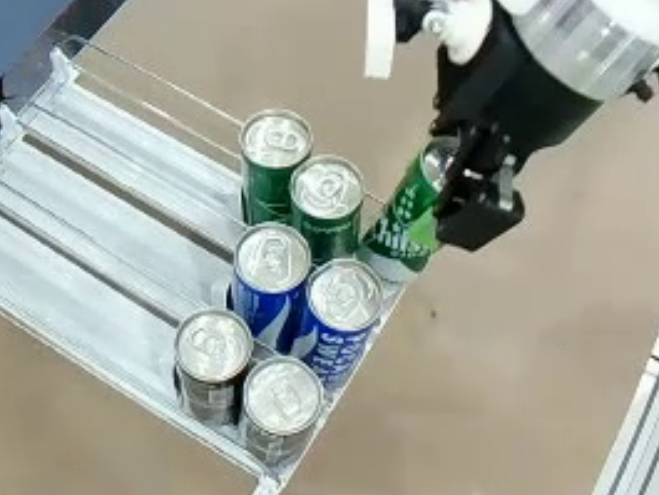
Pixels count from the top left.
[INFO] true width of the blue-and-white can at (272, 252): 4.8 cm.
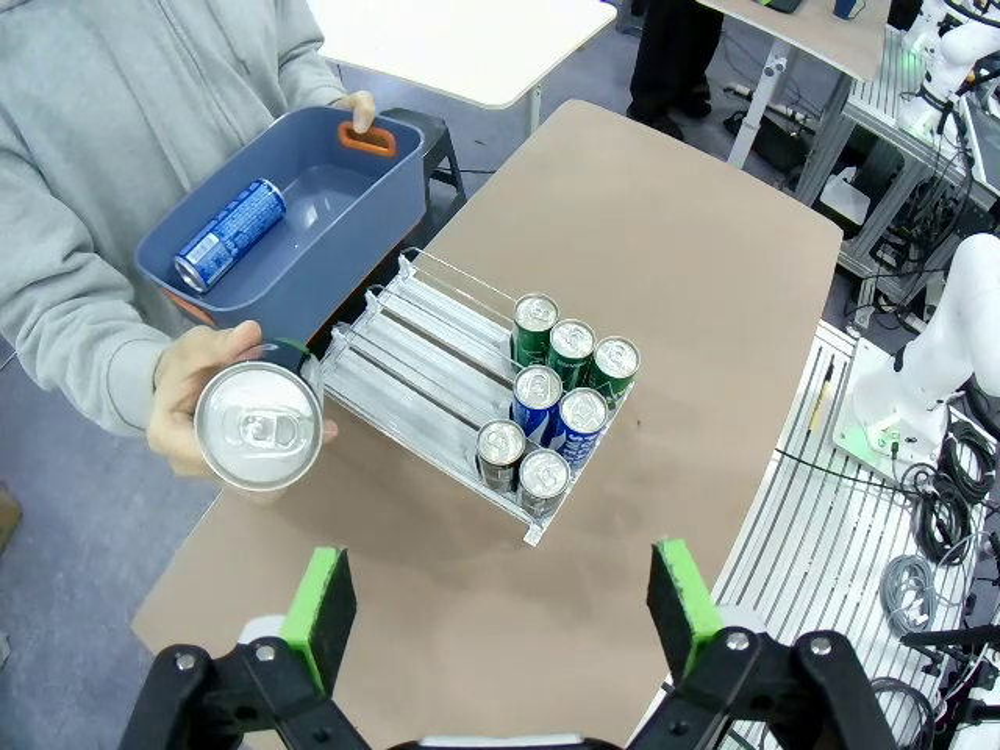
[INFO] true width of the black-and-silver can at (502, 444): 4.7 cm.
